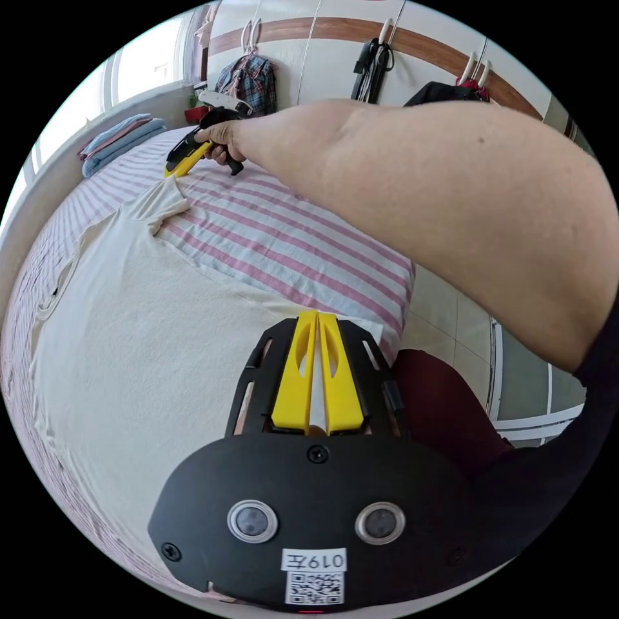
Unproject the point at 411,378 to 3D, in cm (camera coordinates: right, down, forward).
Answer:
(15.2, 9.7, 24.6)

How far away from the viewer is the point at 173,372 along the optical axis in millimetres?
179

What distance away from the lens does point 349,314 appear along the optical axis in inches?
9.43

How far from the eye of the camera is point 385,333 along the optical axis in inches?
9.57

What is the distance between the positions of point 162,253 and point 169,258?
20 mm

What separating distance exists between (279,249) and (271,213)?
0.313 feet

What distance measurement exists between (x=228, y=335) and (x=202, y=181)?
1.353 feet

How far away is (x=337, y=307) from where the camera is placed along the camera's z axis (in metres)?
0.241

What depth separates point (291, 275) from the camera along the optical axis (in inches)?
9.99

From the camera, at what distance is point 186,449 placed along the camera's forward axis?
145 mm

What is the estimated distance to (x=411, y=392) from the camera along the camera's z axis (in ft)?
0.762

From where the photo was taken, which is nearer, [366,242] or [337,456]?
[337,456]

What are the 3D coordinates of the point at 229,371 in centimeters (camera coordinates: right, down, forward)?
(-9.5, 6.5, 19.1)

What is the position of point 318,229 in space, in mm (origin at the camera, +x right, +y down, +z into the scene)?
(11, -151, 302)

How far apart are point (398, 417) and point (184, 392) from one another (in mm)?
222

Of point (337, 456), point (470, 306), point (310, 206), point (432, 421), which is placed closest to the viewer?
point (337, 456)

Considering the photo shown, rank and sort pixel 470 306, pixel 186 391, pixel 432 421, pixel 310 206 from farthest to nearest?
1. pixel 470 306
2. pixel 310 206
3. pixel 432 421
4. pixel 186 391

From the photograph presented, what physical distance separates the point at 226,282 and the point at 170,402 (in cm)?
17.1

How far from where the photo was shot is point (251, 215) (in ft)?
0.975

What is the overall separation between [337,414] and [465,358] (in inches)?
60.84

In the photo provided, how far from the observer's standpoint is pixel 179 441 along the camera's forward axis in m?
0.147

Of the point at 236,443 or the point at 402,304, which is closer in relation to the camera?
the point at 236,443

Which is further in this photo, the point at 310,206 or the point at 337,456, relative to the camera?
the point at 310,206
